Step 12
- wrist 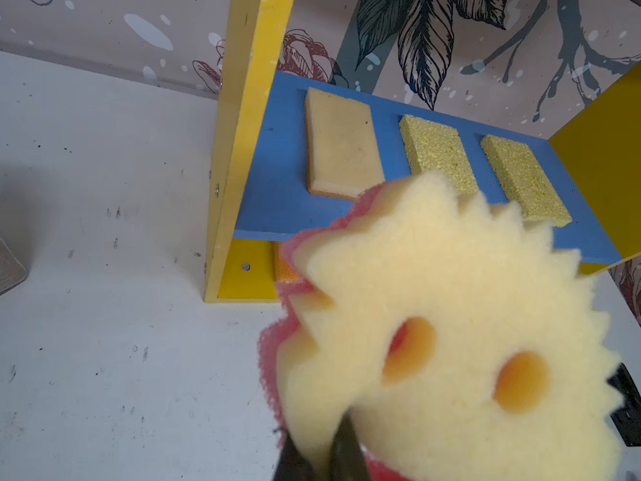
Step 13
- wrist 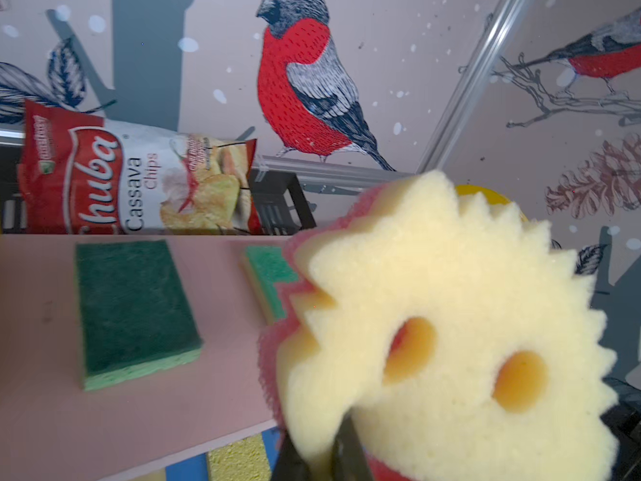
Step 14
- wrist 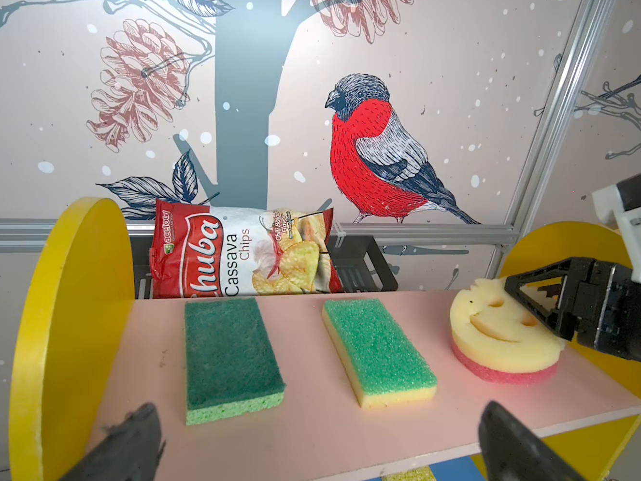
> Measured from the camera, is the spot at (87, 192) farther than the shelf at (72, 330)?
yes
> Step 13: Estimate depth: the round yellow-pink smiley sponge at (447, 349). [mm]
The round yellow-pink smiley sponge at (447, 349) sits about 88 millimeters away.
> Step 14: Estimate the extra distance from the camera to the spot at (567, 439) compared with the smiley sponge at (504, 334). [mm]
87 millimeters more distance.
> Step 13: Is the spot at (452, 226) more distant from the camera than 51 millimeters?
yes
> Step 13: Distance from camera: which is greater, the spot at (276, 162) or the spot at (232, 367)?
The spot at (276, 162), by depth.
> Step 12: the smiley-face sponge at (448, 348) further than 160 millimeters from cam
no
